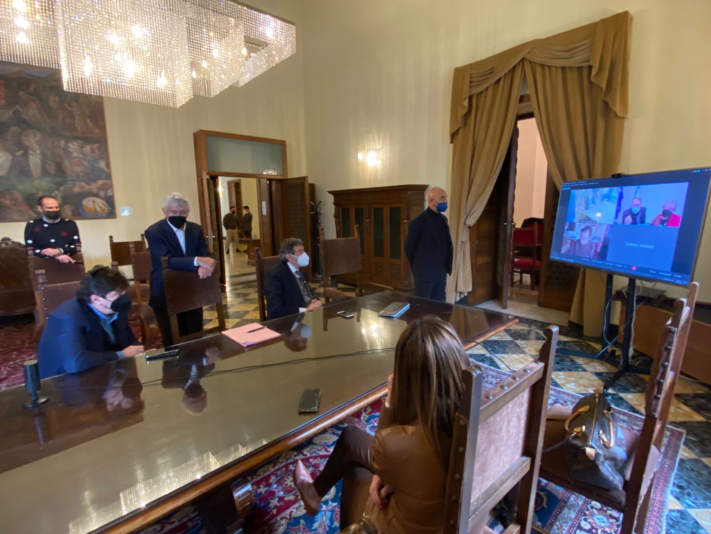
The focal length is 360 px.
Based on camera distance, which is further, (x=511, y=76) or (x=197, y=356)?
(x=511, y=76)

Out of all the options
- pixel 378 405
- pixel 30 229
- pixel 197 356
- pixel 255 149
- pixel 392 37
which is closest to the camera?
pixel 197 356

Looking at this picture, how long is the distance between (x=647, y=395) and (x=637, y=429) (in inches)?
46.7

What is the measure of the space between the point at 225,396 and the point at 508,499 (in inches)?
47.7

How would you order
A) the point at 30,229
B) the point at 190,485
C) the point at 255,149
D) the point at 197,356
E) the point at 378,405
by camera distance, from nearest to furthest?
the point at 190,485, the point at 197,356, the point at 378,405, the point at 30,229, the point at 255,149

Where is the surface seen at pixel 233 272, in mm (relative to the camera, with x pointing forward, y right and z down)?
(7223, -2460, 115)

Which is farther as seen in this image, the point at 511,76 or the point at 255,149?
the point at 255,149

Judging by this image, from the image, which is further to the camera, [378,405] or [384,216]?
[384,216]

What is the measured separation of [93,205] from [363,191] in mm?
3574

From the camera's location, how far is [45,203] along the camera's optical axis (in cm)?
367

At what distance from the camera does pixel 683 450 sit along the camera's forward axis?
1.83m

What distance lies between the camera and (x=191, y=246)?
262cm

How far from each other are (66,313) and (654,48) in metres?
4.33

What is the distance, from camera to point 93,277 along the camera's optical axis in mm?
1548

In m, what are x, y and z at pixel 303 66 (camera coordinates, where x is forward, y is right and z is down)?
(6.55, -0.96, -3.66)

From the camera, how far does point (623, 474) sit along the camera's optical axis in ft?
3.72

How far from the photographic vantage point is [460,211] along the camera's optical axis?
425cm

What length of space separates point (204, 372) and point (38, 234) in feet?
11.8

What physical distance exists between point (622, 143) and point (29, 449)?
4092 mm

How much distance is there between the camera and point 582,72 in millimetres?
3176

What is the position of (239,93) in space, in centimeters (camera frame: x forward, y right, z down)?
(583, -189, -282)

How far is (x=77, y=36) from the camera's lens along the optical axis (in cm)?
217

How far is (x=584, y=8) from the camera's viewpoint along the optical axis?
10.6ft
